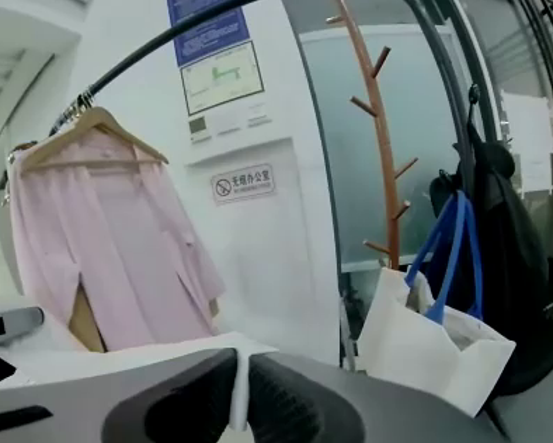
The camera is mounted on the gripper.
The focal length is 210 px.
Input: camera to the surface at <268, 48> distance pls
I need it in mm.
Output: 654 mm.
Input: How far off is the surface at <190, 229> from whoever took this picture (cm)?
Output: I'd say 66.1 cm.
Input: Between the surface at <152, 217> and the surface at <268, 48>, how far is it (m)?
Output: 0.700 m or so.
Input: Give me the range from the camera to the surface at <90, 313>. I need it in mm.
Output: Approximately 290 mm.
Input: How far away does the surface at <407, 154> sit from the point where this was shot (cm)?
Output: Roughly 101.6 cm.
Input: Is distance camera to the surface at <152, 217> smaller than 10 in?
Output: no
